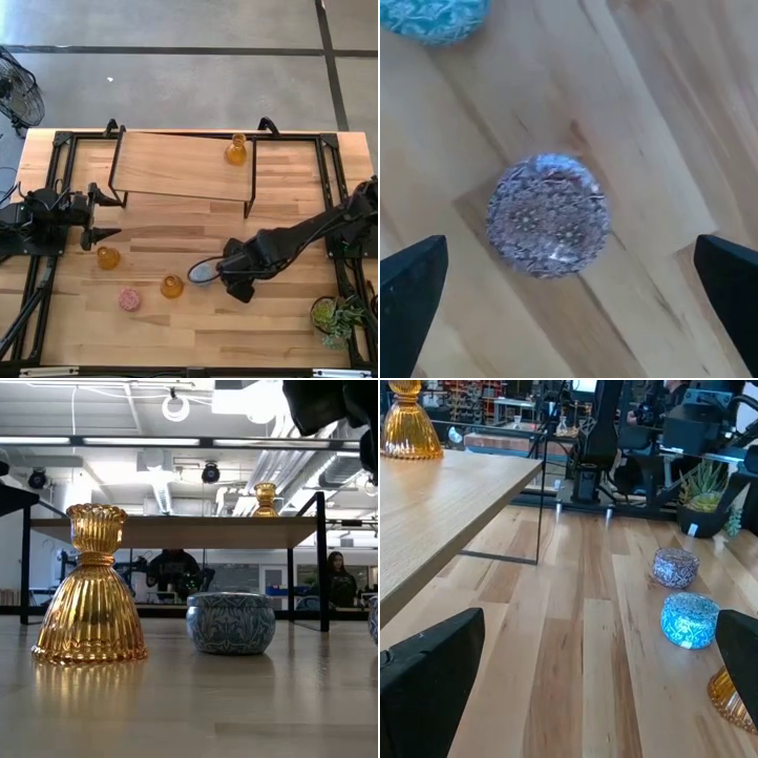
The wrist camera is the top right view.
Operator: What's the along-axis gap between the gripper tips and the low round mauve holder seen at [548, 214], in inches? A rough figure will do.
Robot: Roughly 2 inches.
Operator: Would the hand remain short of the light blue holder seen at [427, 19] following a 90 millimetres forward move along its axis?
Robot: Nope.
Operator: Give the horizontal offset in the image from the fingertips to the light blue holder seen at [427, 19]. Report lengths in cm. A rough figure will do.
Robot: 6 centimetres left.
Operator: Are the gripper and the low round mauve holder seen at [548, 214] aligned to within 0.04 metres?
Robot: Yep.
